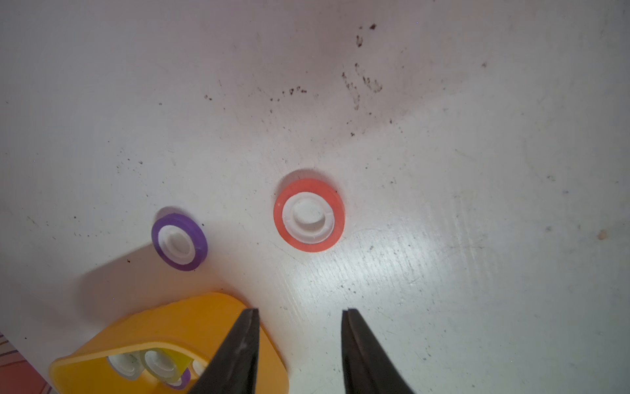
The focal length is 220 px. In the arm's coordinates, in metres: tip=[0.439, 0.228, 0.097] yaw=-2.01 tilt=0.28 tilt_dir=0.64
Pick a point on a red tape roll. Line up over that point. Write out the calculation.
Red tape roll: pixel (313, 186)
Going straight down, the gripper lands at: (333, 232)
Gap right in the image ≈ -0.016 m
Gap up in the image ≈ 0.032 m
Image right, in the arm's axes = (cos(yaw), sin(yaw)) = (cos(-2.01), sin(-2.01)) = (-0.425, -0.905)
Image up, in the arm's axes = (-sin(yaw), cos(yaw)) = (0.905, -0.425)
Move = gap right · image right + gap up · image up = -0.016 · (-0.425, -0.905) + 0.032 · (0.905, -0.425) = (0.036, 0.001) m
Target = tip + move = (0.439, 0.228) + (0.036, 0.001) = (0.475, 0.229) m
Distance to move = √(0.036² + 0.001²) = 0.036 m
Lined up before the move (within 0.02 m)? 0.036 ≥ 0.02, so no
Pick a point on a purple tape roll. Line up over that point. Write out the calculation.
Purple tape roll: pixel (180, 244)
Going straight down, the gripper lands at: (333, 232)
Gap right in the image ≈ -0.148 m
Gap up in the image ≈ -0.032 m
Image right, in the arm's axes = (cos(yaw), sin(yaw)) = (cos(-2.01), sin(-2.01)) = (-0.425, -0.905)
Image up, in the arm's axes = (-sin(yaw), cos(yaw)) = (0.905, -0.425)
Move = gap right · image right + gap up · image up = -0.148 · (-0.425, -0.905) + (-0.032) · (0.905, -0.425) = (0.034, 0.148) m
Target = tip + move = (0.439, 0.228) + (0.034, 0.148) = (0.473, 0.376) m
Distance to move = √(0.034² + 0.148²) = 0.152 m
Lined up before the move (within 0.02 m)? 0.152 ≥ 0.02, so no
